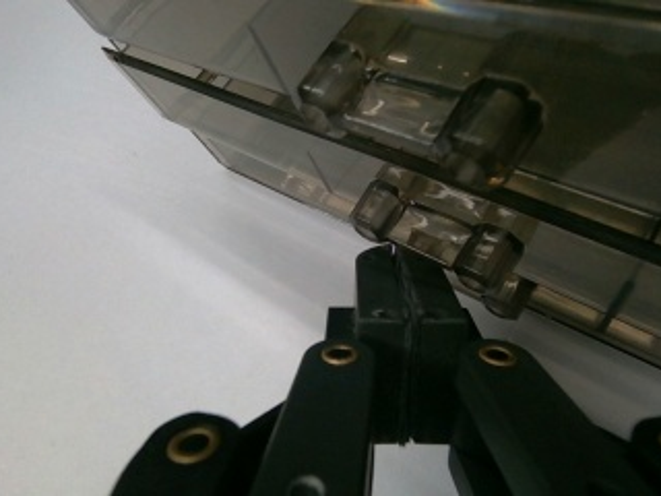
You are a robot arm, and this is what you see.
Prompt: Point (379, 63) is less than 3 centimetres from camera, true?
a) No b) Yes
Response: a

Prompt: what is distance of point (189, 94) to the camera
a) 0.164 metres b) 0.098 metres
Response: b

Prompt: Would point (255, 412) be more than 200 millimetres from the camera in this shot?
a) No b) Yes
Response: a

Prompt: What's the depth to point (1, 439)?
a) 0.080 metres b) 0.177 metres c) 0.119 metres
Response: b

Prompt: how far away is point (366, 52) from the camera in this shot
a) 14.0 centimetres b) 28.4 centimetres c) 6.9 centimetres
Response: c

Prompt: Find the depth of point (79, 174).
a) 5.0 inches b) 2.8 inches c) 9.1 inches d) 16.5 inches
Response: c

